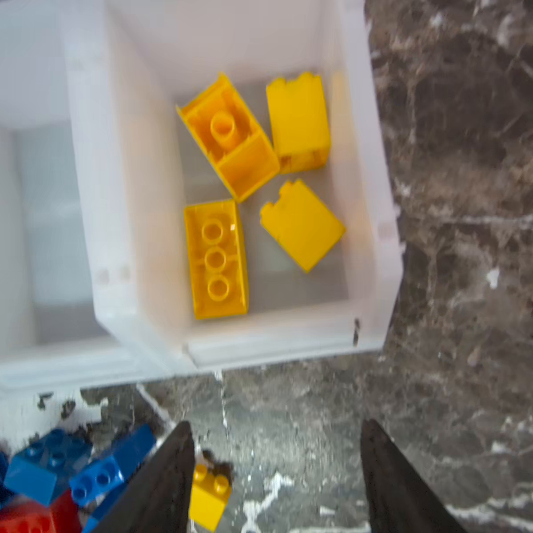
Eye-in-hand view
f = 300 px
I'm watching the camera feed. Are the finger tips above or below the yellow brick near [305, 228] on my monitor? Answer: Below.
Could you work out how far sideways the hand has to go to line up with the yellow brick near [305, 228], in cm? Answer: Right 1.6 cm.
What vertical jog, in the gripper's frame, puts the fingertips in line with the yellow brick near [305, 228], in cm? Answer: Up 3.1 cm.
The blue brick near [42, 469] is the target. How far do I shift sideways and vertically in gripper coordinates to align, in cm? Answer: Left 14.2 cm and down 9.6 cm.
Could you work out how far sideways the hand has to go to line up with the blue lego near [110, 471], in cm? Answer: Left 9.4 cm.
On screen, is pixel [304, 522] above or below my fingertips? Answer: Below.
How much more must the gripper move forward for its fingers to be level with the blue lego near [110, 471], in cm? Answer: 4.1 cm.
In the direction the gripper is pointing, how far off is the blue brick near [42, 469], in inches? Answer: 1.9 in.
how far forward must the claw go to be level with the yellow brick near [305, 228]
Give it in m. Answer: 0.095 m.
